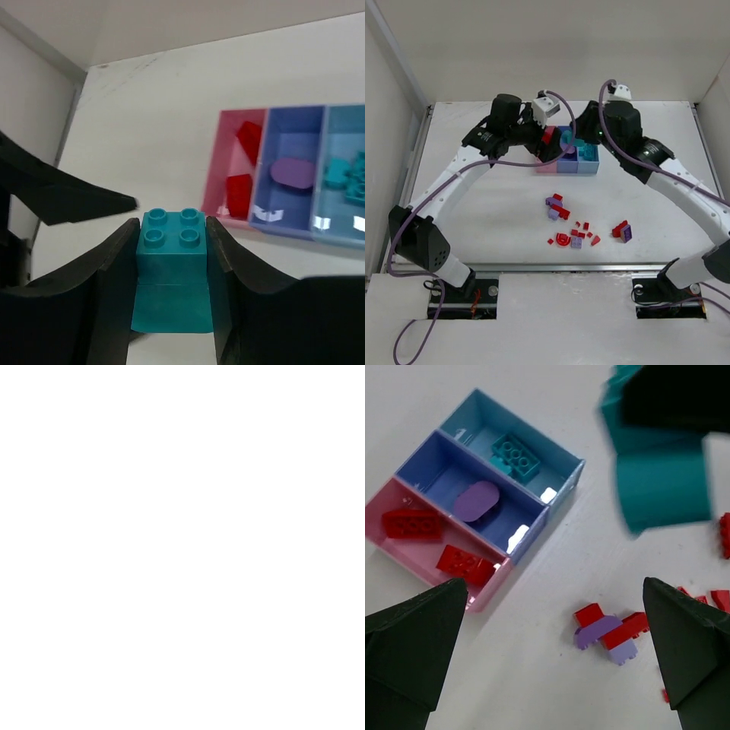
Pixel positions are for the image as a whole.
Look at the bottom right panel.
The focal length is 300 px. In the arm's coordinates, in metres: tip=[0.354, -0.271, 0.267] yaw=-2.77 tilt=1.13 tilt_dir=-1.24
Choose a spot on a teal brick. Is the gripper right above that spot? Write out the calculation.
Teal brick: pixel (515, 455)
Where the gripper would land: (545, 609)
Error right in the image: about -0.045 m
Error up in the image: about 0.210 m
Image right, in the arm's axes = (cos(yaw), sin(yaw)) = (cos(-2.77), sin(-2.77)) = (-0.932, -0.363)
Image up, in the arm's axes = (-sin(yaw), cos(yaw)) = (0.363, -0.932)
Move = error right * image right + error up * image up = -0.045 * (-0.932, -0.363) + 0.210 * (0.363, -0.932) = (0.118, -0.179) m
Goal = tip + move = (0.354, -0.271) + (0.118, -0.179) = (0.472, -0.450) m
Length of the move = sqrt(0.118^2 + (-0.179)^2) = 0.214 m
Lined up (within 0.02 m)? 0.214 >= 0.02, so no
